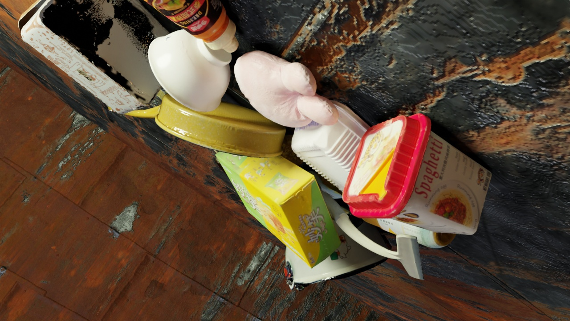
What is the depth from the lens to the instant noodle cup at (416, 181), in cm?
45.7
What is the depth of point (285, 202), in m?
0.65
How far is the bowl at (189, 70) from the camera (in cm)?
53.5
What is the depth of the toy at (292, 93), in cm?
50.2
